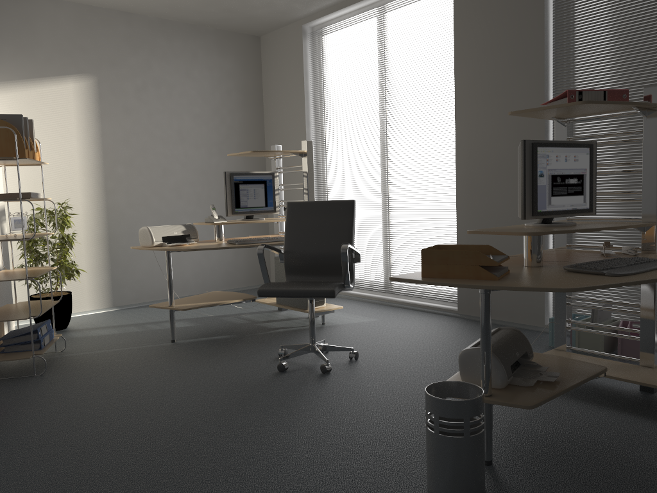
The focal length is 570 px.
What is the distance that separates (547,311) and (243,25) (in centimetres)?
440

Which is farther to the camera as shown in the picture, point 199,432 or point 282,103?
point 282,103

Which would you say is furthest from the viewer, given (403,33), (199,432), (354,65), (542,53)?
(354,65)

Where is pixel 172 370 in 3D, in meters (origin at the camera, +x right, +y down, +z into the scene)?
(-1.00, 0.79, 3.64)

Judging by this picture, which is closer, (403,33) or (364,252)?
(403,33)

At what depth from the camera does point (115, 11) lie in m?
5.65

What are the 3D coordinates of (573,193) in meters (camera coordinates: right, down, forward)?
(1.22, -0.26, 2.83)

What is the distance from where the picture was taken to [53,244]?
500 centimetres

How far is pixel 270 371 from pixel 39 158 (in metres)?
2.23

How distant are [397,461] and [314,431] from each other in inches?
18.5

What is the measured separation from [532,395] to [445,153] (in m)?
3.23

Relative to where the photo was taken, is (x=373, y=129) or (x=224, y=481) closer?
(x=224, y=481)

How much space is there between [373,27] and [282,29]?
138 cm

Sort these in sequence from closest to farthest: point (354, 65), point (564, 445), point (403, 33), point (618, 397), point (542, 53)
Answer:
point (564, 445)
point (618, 397)
point (542, 53)
point (403, 33)
point (354, 65)

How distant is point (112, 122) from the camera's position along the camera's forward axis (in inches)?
224

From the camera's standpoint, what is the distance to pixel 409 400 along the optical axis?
2966 mm

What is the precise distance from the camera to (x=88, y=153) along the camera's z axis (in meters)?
5.55

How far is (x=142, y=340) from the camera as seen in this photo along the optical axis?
4457mm

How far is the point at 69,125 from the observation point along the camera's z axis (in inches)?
214

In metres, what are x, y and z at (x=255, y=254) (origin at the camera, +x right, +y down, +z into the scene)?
(-0.88, 0.10, 6.87)

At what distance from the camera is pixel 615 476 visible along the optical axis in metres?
2.12

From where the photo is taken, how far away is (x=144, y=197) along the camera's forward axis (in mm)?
5935

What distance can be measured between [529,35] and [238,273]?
404 centimetres
